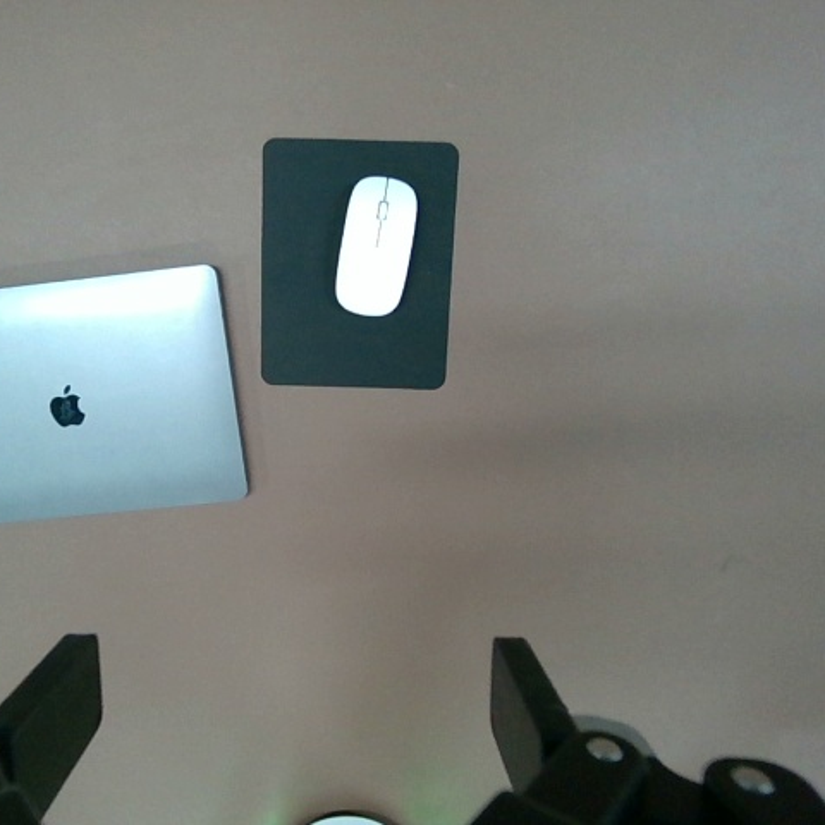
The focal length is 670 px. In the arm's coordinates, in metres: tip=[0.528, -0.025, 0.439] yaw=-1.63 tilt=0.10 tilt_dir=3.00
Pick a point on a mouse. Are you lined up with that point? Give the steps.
Mouse: at (378, 224)
Going straight down, the gripper lands at: (329, 398)
Gap right in the picture ≈ 0.045 m
Gap up in the picture ≈ 0.148 m
Picture right, in the arm's axes = (cos(yaw), sin(yaw)) = (cos(-1.63), sin(-1.63)) = (-0.059, -0.998)
Picture up, in the arm's axes = (-sin(yaw), cos(yaw)) = (0.998, -0.059)
Move = gap right × picture right + gap up × picture up = 0.045 × (-0.059, -0.998) + 0.148 × (0.998, -0.059) = (0.145, -0.054) m
Target = tip + move = (0.528, -0.025) + (0.145, -0.054) = (0.673, -0.079) m
Length of the move = √(0.145² + (-0.054)²) = 0.155 m
Lined up (within 0.02 m)? 0.155 ≥ 0.02, so no
